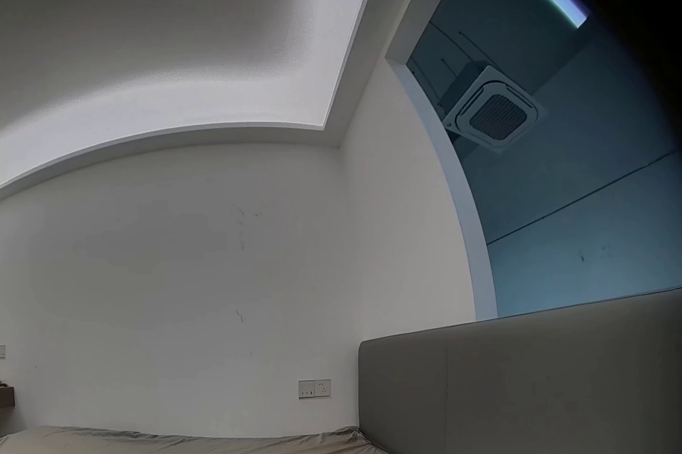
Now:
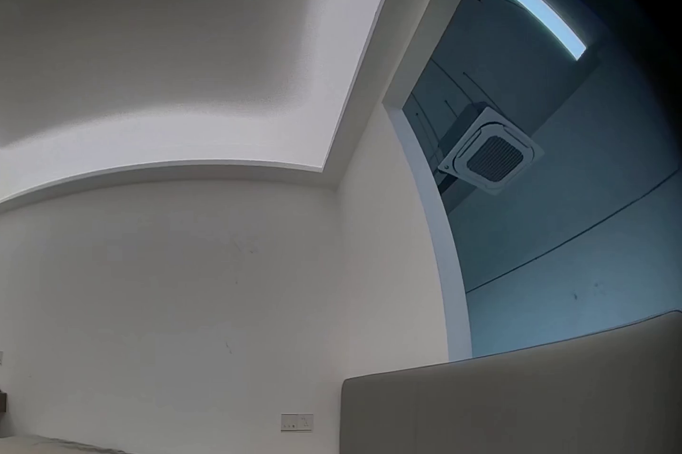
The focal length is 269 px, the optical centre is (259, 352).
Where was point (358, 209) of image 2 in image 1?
[365, 166]
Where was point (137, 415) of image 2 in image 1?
[149, 393]
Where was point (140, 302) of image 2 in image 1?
[143, 276]
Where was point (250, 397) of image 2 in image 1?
[265, 365]
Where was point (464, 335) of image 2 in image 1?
[488, 293]
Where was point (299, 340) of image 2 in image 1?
[312, 304]
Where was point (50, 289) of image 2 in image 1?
[48, 274]
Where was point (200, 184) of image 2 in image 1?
[195, 150]
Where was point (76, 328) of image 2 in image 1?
[78, 310]
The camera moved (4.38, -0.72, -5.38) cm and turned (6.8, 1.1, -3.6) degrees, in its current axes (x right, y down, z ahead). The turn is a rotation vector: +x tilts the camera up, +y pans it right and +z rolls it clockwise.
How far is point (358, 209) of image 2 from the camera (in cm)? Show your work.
In image 1: (365, 166)
Lens distortion: too large to triangulate
Depth by eye ≈ 134.4 cm
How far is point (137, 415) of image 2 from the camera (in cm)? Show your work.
In image 1: (149, 393)
Lens distortion: too large to triangulate
Depth by eye ≈ 139.9 cm
